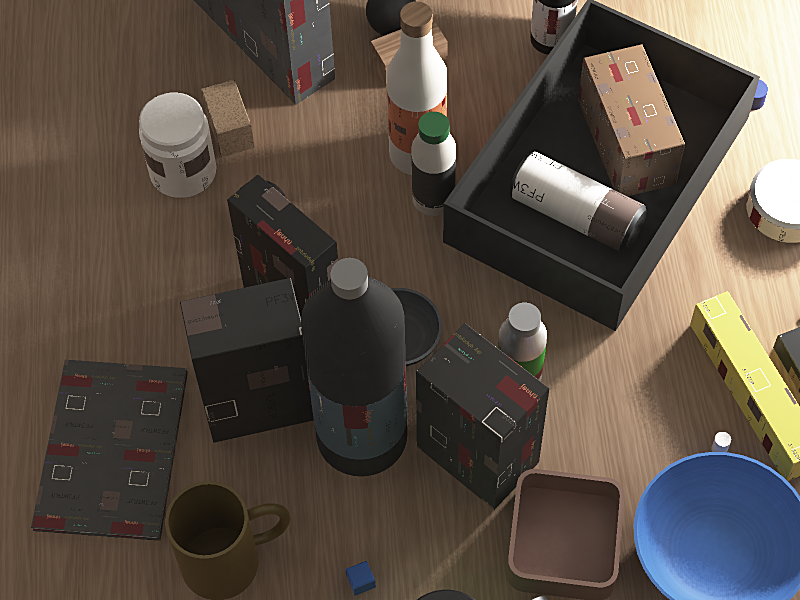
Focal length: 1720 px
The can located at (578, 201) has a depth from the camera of 1.73 metres.
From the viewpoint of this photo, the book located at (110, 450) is 1.65 metres away.
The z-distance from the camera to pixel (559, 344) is 1.71 metres.
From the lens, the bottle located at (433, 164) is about 1.70 metres away.
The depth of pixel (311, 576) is 1.59 metres.
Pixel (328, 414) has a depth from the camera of 1.54 metres.
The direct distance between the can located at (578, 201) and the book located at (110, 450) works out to 0.52 metres.
